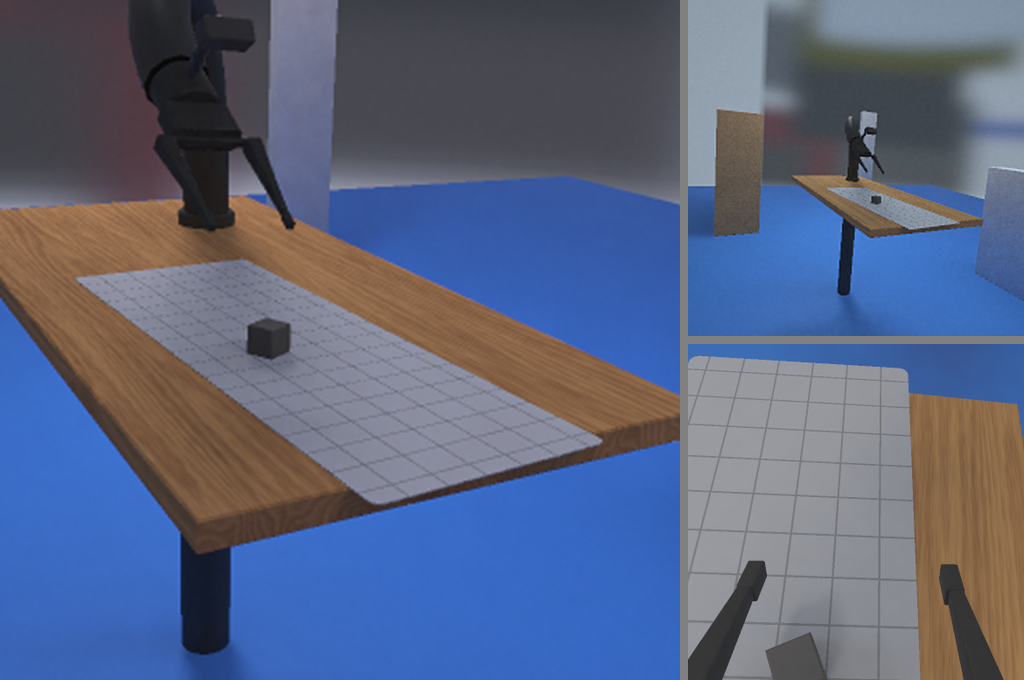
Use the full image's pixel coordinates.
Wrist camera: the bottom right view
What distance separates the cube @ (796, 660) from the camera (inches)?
9.9 in
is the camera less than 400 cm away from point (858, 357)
yes
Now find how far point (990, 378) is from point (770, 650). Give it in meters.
1.577 m
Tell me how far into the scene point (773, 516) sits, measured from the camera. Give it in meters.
0.338 m
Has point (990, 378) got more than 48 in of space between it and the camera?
yes
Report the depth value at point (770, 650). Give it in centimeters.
25.5 cm
